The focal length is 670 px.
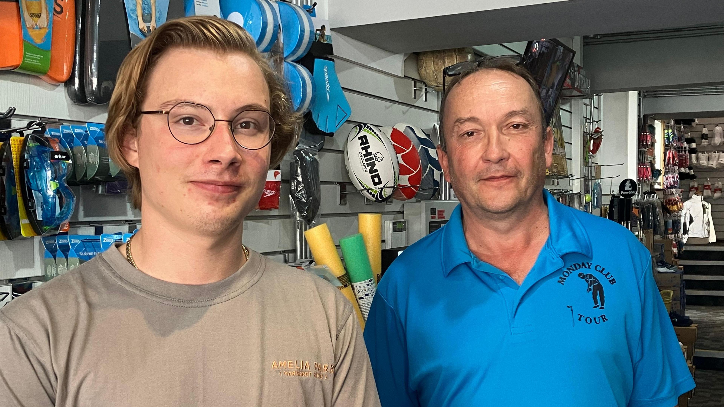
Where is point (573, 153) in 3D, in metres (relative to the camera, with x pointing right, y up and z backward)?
(2.48, 0.58, -7.81)

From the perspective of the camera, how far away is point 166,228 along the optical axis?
1.13 m

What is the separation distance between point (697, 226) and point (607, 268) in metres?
13.6

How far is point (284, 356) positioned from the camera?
1.14m

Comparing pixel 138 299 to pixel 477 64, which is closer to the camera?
pixel 138 299

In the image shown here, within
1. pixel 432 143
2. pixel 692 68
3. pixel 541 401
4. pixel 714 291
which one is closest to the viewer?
pixel 541 401

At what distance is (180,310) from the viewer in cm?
110

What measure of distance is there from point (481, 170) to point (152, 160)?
832 millimetres

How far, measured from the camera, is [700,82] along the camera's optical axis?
6438mm

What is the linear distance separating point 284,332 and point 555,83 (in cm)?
471

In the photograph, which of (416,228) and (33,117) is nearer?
(33,117)

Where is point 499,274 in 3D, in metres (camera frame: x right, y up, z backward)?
(0.34, -0.18, -1.67)

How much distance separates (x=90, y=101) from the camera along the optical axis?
2.05m

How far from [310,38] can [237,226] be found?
6.12ft

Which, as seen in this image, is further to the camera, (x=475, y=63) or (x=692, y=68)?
(x=692, y=68)

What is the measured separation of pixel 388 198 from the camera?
3480 mm

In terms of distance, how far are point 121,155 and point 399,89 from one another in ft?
9.80

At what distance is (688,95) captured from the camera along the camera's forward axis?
34.1 feet

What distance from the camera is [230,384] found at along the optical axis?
108 centimetres

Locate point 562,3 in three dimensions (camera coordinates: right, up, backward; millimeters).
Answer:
(910, 904, -3016)

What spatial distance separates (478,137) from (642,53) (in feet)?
19.0

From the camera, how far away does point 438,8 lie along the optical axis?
3.16m

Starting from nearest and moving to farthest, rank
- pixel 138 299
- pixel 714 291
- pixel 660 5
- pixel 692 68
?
pixel 138 299 → pixel 660 5 → pixel 692 68 → pixel 714 291
